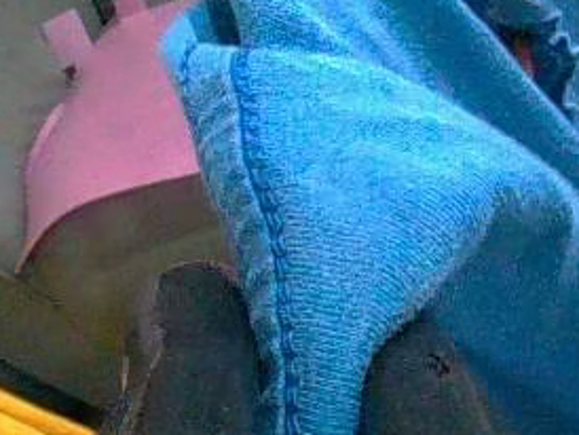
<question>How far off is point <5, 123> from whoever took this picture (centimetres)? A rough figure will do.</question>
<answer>about 96 centimetres</answer>
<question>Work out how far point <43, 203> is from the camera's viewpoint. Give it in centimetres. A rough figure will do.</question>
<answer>about 86 centimetres</answer>
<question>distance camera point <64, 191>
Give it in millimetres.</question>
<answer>about 849 millimetres</answer>
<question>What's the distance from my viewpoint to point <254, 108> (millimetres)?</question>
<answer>about 81 millimetres</answer>
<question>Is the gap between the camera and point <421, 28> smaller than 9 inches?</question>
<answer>yep</answer>
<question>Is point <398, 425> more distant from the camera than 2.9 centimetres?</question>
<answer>yep</answer>
